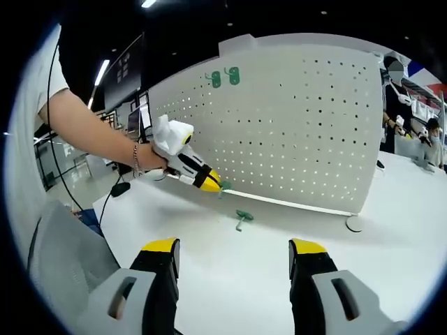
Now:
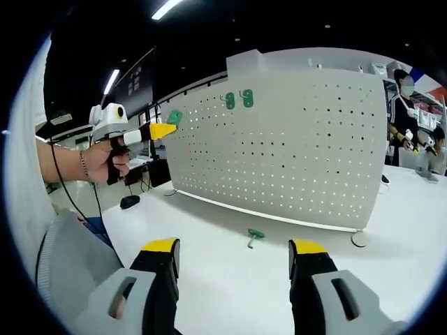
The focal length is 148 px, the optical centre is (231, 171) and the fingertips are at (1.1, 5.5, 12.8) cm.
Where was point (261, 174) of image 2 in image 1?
[249, 153]
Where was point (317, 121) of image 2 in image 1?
[307, 97]
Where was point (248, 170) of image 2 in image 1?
[235, 150]
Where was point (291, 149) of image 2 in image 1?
[280, 127]
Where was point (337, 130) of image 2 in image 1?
[329, 106]
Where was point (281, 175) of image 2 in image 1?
[270, 154]
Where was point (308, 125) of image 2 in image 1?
[298, 101]
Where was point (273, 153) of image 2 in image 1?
[261, 131]
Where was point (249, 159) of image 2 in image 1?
[236, 138]
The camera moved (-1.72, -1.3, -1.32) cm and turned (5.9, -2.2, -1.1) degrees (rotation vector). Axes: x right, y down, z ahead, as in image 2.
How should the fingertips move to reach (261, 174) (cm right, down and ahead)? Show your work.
Same point in image 1: (249, 153)
Lens distortion: small
Corrected for the turn = (249, 153) rotated by (-5.9, 2.2, 1.1) degrees = (255, 169)
Disparity in x = 255 - 261 = -6 px, too small to triangulate
Estimated depth: about 36.5 cm
Right of the camera: about 7.5 cm
Down from the camera: about 0.6 cm
From the fingertips = (right, down, depth) - fingertips = (7.5, 0.6, 36.5) - (1.1, 5.5, 12.8) = (6.4, -4.9, 23.7) cm
If I closed now, would that point be between the fingertips? no
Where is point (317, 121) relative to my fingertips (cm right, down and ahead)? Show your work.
Same point in image 1: (307, 97)
Lens distortion: too large to triangulate
Estimated depth: about 25.3 cm
Right of the camera: about 17.5 cm
Down from the camera: about -10.4 cm
From the fingertips = (right, down, depth) - fingertips = (17.5, -10.4, 25.3) - (1.1, 5.5, 12.8) = (16.4, -15.9, 12.5) cm
If I closed now, would that point be between the fingertips? no
